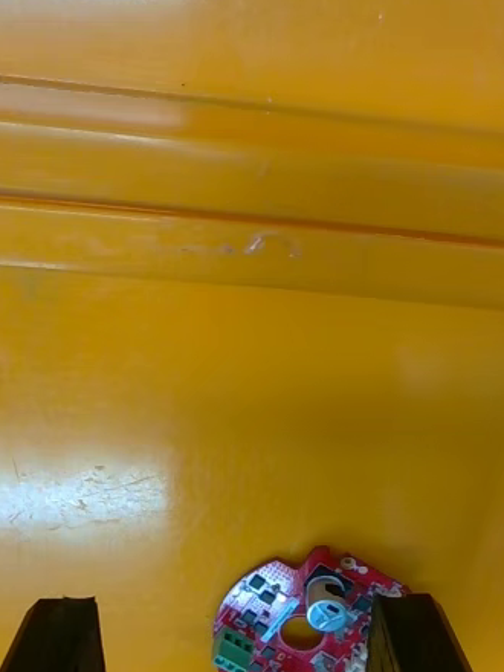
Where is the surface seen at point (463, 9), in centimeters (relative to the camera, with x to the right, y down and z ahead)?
(6.2, -9.5, 17.4)

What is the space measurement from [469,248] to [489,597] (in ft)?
0.650

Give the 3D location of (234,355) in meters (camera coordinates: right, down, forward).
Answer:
(-0.006, 0.007, 0.214)

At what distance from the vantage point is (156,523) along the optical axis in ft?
0.792

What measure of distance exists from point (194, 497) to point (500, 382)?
12.4 cm

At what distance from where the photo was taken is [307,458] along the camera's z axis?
0.233m

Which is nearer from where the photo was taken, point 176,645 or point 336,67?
point 336,67

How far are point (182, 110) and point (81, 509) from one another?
0.157 meters

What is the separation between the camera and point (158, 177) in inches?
4.96

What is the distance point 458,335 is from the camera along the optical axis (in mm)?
215

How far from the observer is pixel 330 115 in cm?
18.3

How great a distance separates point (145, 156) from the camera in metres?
0.124

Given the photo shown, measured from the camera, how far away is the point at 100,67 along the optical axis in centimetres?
17.4

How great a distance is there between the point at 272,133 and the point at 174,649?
0.232 meters

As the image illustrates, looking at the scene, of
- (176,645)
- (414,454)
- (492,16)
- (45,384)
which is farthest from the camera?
(176,645)

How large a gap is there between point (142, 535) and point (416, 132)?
182mm

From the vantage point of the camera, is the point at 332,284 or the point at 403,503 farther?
the point at 403,503

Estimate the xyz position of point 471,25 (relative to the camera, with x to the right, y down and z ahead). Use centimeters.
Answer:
(6.4, -9.1, 17.6)

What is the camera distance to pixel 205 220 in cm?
13.0

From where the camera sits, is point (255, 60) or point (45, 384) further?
point (45, 384)

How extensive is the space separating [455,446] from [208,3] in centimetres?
17.8

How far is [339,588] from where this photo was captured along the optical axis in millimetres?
242

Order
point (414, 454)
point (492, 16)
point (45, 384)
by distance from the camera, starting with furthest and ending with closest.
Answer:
point (414, 454), point (45, 384), point (492, 16)
